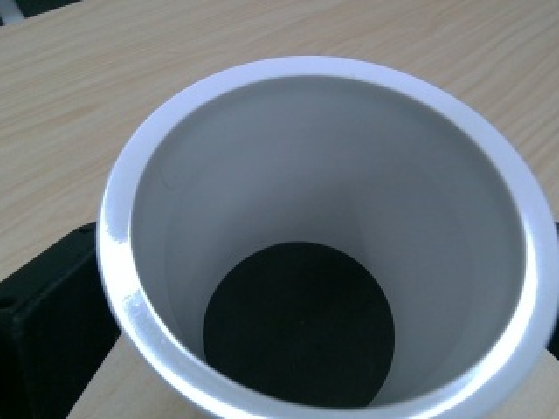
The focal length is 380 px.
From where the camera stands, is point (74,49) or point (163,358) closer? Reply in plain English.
Point (163,358) is the nearer one.

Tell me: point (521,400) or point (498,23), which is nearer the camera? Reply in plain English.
Looks like point (521,400).

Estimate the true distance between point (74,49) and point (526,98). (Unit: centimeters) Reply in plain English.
Approximately 29.9 cm.

